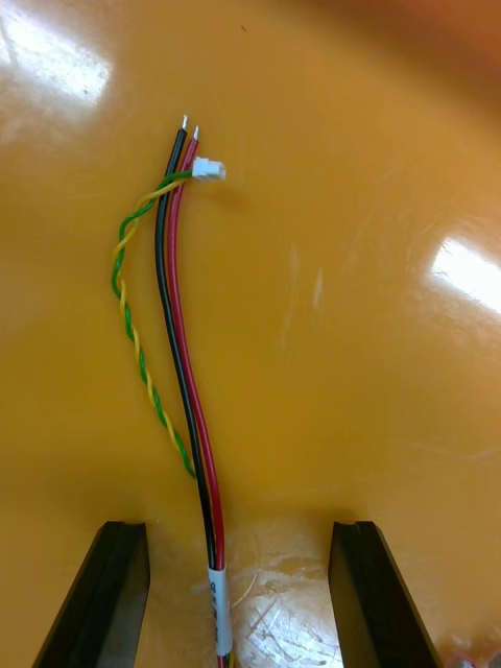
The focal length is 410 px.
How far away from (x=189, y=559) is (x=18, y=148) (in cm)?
10.4

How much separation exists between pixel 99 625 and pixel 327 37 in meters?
0.122

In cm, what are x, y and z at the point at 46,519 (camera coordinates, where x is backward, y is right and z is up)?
(-10.1, -4.8, -4.6)

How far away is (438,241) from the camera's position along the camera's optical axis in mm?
92

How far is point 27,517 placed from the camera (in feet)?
0.332

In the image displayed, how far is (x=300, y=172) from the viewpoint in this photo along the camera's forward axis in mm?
90

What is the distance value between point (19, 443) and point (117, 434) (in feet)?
0.078

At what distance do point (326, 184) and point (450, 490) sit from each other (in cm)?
8.0

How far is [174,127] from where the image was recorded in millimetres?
88

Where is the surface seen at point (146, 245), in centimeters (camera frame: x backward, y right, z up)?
(-9.1, -2.1, 2.0)

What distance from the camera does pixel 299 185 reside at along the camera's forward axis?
9.0 cm

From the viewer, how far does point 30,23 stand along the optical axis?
3.31 inches

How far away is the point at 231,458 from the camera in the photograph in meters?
0.100

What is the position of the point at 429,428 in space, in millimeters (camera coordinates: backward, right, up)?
(-99, 46, -23)

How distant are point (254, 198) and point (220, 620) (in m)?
0.103

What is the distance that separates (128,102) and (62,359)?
0.058m

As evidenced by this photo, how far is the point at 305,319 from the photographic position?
0.095m

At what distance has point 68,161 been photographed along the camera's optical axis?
0.290ft
